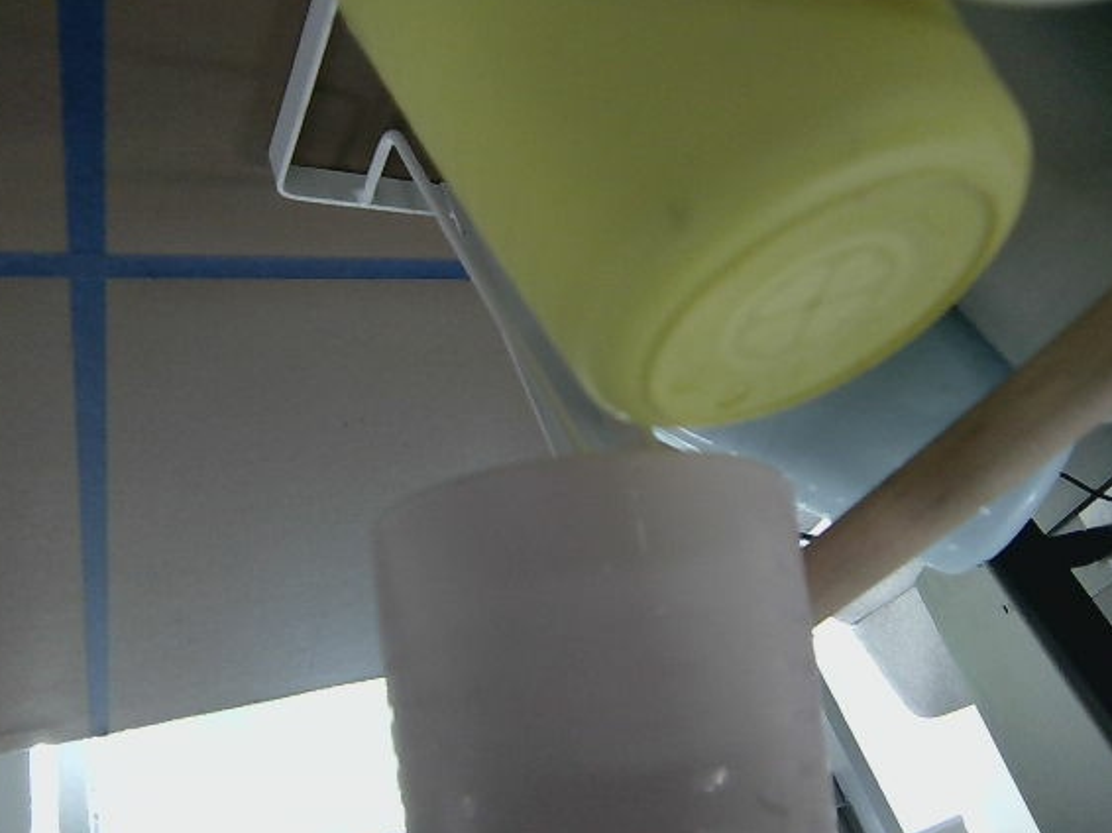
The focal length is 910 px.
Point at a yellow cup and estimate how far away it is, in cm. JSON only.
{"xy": [676, 169], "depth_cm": 8.8}
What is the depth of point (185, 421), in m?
0.341
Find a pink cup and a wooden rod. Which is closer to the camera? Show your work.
Pink cup: at (596, 680), depth ≈ 10.5 cm
Wooden rod: at (979, 484), depth ≈ 14.1 cm
Compare the depths: 10.5 < 14.1
Closer: pink cup
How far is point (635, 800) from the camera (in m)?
0.104
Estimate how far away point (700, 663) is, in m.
0.108
